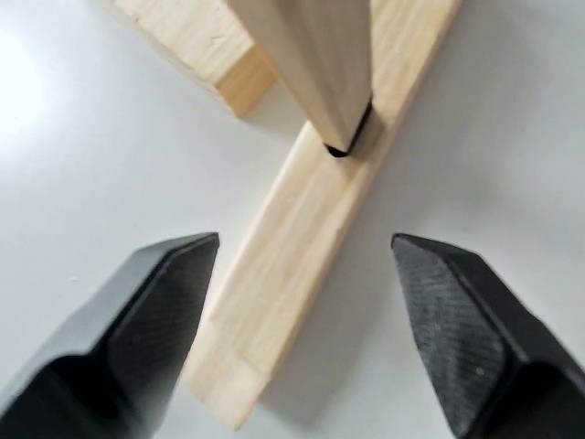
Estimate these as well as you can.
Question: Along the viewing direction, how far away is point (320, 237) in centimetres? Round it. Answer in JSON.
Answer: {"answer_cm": 11}

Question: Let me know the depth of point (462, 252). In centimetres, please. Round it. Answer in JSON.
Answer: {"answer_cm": 7}

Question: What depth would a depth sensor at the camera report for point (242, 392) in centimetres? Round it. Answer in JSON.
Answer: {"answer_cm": 11}

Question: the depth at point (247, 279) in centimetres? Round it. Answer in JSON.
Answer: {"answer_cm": 11}

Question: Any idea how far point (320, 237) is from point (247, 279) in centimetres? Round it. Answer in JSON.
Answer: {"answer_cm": 3}

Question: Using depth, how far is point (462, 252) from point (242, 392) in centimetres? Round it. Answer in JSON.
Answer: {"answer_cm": 9}

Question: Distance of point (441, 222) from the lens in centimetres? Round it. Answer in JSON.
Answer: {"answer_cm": 13}

